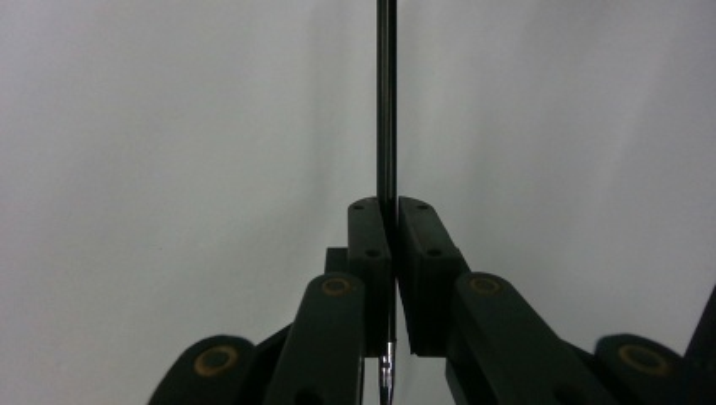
> Are the camera and point (561, 291) separated by more than 10 in? Answer in JSON.
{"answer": false}
> Give the pixel coordinates of the rod. Answer in JSON.
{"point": [385, 102]}
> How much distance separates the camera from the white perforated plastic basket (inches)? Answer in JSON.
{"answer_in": null}
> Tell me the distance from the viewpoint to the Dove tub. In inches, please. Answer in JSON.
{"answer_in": null}
